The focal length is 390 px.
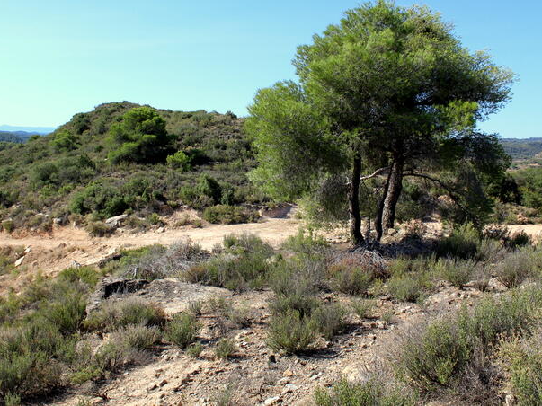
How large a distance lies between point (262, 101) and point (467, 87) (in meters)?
4.61

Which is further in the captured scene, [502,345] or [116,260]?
[116,260]

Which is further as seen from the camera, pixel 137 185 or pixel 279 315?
pixel 137 185

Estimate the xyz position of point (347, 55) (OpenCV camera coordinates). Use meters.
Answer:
(1.56, -3.05, 8.11)

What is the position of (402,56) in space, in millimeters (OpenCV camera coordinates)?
(2712, -3050, 8220)

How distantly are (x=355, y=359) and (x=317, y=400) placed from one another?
4.52 feet

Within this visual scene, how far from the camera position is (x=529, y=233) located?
14.4m

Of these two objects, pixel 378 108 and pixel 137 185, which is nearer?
pixel 378 108

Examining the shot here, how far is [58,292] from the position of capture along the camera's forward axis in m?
8.09

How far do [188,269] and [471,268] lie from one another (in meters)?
5.31

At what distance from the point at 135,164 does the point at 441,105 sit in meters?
19.5

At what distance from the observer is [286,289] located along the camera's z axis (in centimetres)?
615

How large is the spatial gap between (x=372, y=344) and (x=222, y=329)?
6.48ft

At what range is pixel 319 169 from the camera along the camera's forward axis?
907 cm

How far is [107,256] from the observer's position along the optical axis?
12363mm

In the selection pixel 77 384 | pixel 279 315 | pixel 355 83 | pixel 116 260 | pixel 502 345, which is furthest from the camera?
pixel 116 260

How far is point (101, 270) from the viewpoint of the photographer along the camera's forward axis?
10.6 m

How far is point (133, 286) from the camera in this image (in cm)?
735

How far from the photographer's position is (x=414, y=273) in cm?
699

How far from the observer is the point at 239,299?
6634mm

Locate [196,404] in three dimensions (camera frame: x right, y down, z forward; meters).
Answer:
(-0.72, 1.94, 3.72)

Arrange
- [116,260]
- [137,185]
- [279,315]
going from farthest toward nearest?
[137,185]
[116,260]
[279,315]

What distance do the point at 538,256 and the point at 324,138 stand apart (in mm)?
4410
